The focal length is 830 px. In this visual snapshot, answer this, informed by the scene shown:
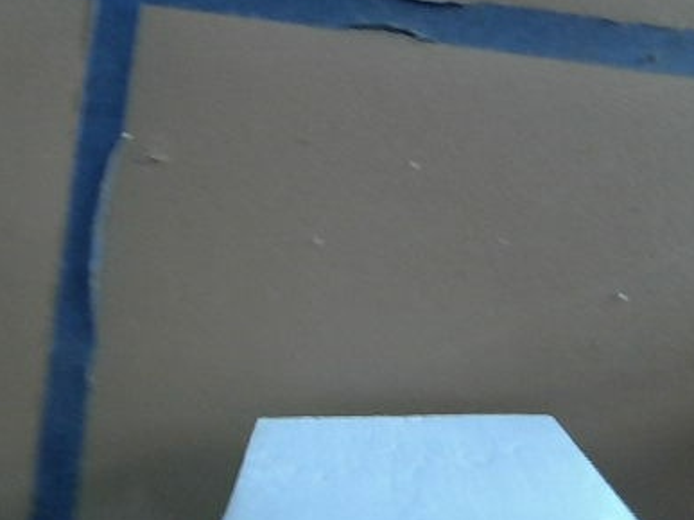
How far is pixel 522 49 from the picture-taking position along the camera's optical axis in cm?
17.3

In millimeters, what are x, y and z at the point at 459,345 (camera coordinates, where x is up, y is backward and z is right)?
(-18, -178, 24)

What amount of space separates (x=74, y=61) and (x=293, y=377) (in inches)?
3.20

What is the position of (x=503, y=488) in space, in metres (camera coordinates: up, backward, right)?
(-0.033, -0.123, 0.023)

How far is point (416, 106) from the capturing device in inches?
6.84

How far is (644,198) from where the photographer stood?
0.576 ft

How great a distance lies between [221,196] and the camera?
175 mm

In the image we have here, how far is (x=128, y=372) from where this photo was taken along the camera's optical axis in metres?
0.178

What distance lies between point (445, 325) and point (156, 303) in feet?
0.201

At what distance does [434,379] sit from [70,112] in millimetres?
96

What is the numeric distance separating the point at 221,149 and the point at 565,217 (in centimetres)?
7.4

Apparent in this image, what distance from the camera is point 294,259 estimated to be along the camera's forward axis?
0.176 meters

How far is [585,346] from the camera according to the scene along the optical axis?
178mm

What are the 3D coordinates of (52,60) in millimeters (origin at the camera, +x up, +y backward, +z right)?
(42, -172, -62)

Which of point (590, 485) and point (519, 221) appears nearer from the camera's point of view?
point (590, 485)

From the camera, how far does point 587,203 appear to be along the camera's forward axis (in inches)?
6.92

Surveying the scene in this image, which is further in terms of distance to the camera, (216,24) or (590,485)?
(216,24)

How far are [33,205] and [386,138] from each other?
7.6cm

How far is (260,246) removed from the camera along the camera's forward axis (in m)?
0.176

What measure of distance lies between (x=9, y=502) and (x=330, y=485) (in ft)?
0.297
